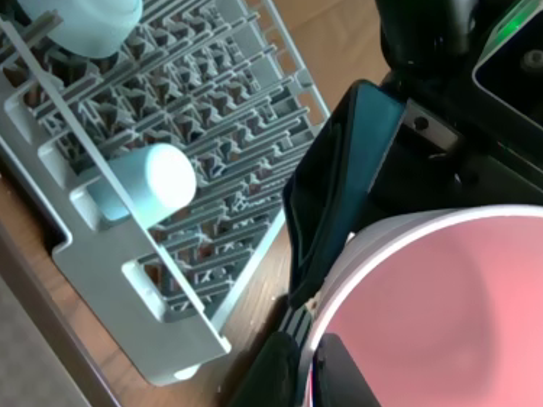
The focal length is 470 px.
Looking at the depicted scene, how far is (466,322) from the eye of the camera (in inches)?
4.62

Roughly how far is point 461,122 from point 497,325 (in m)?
0.094

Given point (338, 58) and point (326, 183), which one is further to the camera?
point (338, 58)

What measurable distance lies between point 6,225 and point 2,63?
12.5 centimetres

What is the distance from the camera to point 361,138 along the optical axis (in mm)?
154

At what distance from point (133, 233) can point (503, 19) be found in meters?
0.292

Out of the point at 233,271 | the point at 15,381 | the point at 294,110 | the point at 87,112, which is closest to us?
the point at 15,381

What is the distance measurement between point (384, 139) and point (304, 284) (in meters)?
0.057

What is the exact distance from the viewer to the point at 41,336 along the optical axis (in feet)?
1.232

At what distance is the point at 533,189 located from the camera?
0.556 ft

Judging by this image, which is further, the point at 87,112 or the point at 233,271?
the point at 233,271

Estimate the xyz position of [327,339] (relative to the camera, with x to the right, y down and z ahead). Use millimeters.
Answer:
(10, 25, 87)

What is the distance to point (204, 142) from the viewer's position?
1.900 ft

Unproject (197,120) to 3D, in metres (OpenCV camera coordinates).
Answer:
(-0.094, -0.106, 0.609)

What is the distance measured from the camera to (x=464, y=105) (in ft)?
0.599

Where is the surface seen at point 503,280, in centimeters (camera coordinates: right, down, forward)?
(5.5, 1.8, 10.9)

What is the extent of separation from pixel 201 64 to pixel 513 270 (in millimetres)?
611

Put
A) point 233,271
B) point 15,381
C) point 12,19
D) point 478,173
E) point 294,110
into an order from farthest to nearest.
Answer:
point 294,110, point 233,271, point 12,19, point 15,381, point 478,173

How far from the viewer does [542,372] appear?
10.9 centimetres

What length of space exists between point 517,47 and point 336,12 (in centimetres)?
73.8

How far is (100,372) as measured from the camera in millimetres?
393

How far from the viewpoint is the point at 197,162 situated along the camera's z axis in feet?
1.855

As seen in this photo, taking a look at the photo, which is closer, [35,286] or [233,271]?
[35,286]
